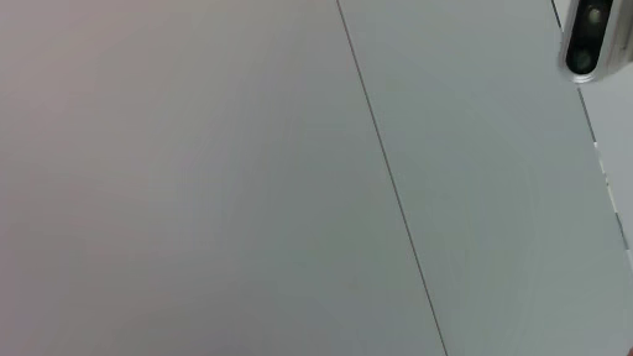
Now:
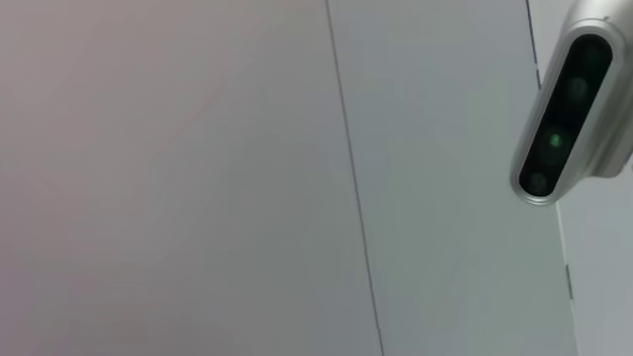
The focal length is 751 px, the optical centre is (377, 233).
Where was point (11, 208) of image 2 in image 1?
[60, 217]
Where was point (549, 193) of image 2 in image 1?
moved
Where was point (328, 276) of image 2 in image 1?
[371, 248]
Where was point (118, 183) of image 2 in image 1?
[155, 183]
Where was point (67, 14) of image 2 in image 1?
[85, 30]
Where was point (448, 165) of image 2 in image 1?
[477, 126]
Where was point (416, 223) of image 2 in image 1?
[452, 187]
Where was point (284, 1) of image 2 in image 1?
out of view
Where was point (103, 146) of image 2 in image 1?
[136, 150]
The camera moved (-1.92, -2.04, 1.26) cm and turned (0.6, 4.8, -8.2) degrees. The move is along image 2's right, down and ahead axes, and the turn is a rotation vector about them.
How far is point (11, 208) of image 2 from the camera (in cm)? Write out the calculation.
Same point in image 1: (60, 217)
Lens distortion: small
Corrected for the turn = (60, 217) rotated by (-0.6, -4.8, 8.2) degrees = (-11, 173)
Parallax in y = 173 - 208 = -35 px
Pixels from centre = 173 - 233 = -60 px
Depth = (focal length * move down - pixels from centre * move ahead) / parallax = (751 * (-2.04) - (-60) * 1.26) / (-35) = (-1532.04 - (-75.6)) / (-35) = -1456.44 / (-35) = 41.6 cm
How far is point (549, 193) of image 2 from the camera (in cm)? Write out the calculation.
Same point in image 1: it moved, so can't triangulate
Depth ≈ 31.6 cm
